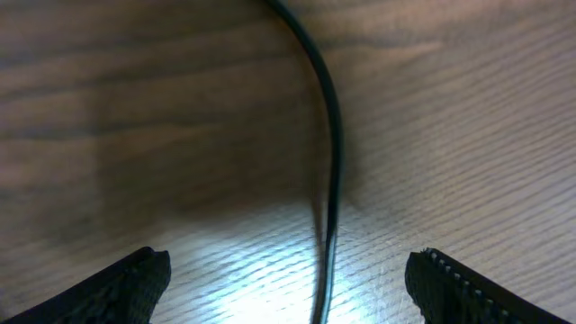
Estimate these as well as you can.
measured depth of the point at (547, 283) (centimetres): 14.4
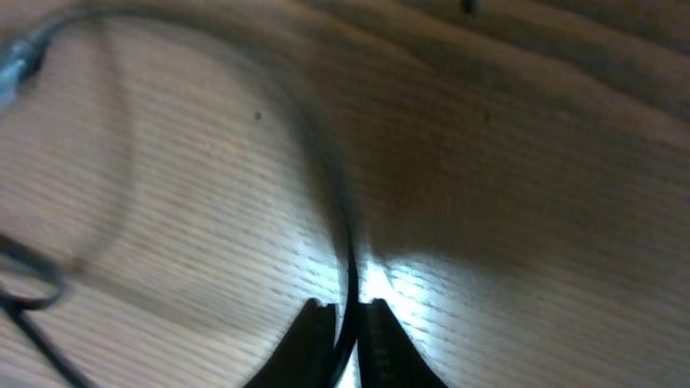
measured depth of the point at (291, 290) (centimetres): 12.2
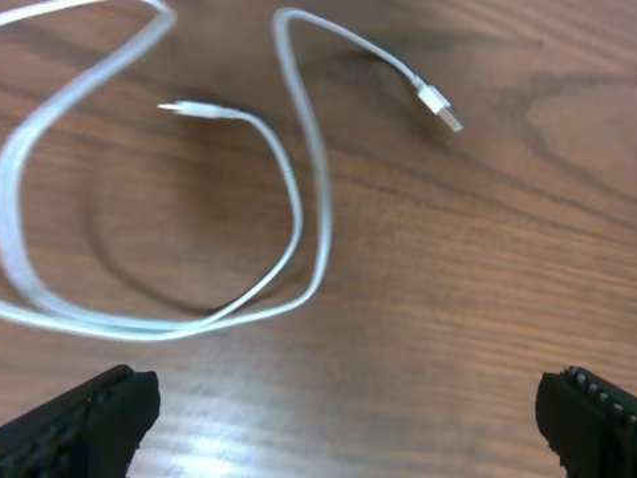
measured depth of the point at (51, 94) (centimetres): 20.1
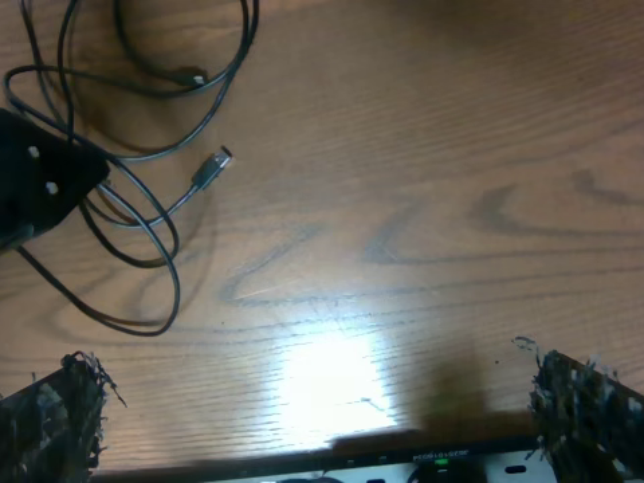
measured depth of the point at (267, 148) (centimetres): 37.6
